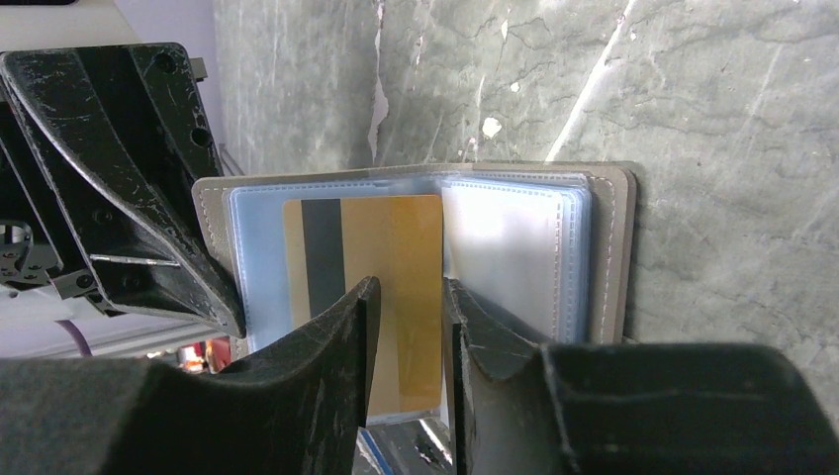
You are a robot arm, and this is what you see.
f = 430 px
how far away is the gold card located at column 356, row 237 from the camera in this shot

~14.7 centimeters

gripper has to go right for the gold card located at column 356, row 237? Yes or no?

no

